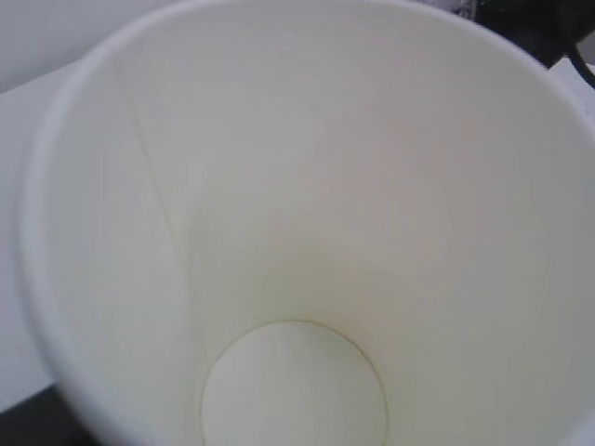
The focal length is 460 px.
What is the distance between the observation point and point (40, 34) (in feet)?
1.514

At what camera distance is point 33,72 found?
47.4 cm

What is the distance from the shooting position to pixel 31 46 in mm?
460

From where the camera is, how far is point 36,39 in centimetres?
46.1

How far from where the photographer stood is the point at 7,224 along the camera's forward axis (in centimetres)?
31.4

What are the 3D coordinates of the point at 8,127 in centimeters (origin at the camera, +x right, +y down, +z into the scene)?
(-24.6, -6.8, 39.3)

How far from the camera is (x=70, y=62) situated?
50.2 cm

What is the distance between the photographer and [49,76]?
0.459 meters

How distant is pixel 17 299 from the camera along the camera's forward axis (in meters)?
0.269

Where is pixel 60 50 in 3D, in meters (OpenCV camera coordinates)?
(-0.250, -0.166, 0.488)

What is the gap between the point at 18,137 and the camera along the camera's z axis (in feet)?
1.258

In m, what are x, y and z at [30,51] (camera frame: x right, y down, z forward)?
(-0.267, -0.156, 0.461)
